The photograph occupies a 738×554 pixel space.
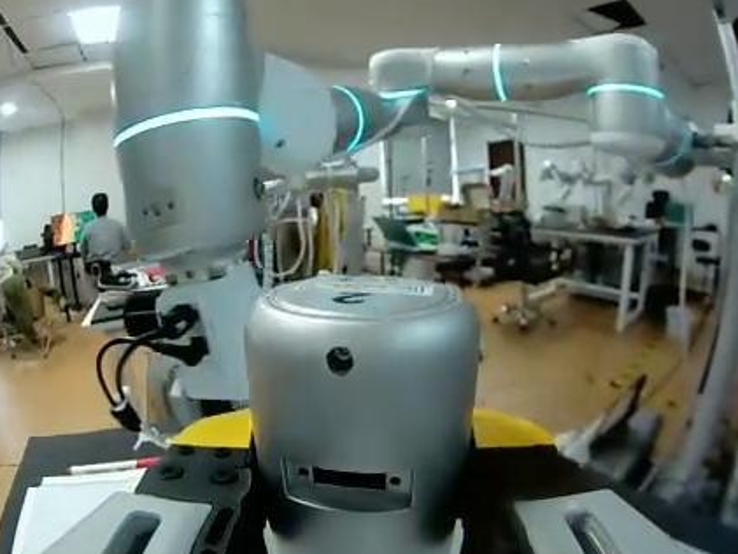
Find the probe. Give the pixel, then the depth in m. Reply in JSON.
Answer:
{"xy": [361, 418], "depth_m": 0.065}

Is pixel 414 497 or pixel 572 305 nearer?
pixel 414 497

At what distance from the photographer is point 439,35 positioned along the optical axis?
294.1cm

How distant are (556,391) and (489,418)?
206.3cm

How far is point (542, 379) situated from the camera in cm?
195.0

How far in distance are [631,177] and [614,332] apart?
1305mm

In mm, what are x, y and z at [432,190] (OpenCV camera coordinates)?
(840, -1147, 4792)

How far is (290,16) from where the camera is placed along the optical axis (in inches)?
97.55

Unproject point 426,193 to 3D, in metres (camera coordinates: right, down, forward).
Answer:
(0.739, -1.057, 4.614)

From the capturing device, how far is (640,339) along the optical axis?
222.1 cm

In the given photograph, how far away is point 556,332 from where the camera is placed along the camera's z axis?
2592mm

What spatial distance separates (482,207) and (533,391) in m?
2.626

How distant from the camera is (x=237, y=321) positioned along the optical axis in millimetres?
211

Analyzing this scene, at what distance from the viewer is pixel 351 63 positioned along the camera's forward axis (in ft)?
12.144

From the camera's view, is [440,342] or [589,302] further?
[589,302]

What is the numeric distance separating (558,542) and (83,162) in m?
4.951

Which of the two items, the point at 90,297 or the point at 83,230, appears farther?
the point at 90,297

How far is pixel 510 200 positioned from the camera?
513.8cm
